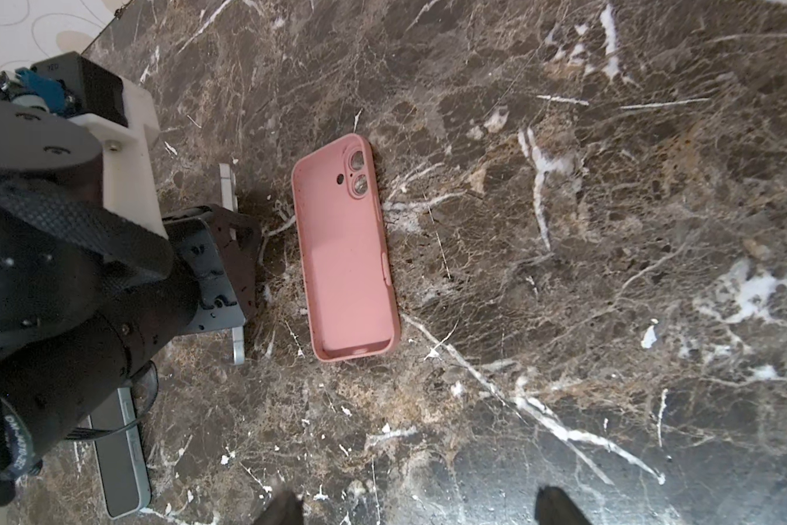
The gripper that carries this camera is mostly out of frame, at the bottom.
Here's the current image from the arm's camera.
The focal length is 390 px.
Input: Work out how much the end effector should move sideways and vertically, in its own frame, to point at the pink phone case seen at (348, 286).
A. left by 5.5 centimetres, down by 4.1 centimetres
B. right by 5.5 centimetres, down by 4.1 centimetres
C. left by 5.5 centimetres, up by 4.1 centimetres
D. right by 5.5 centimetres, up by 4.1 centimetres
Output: A.
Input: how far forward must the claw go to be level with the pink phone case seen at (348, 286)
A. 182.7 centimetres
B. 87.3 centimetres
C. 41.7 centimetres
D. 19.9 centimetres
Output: D.
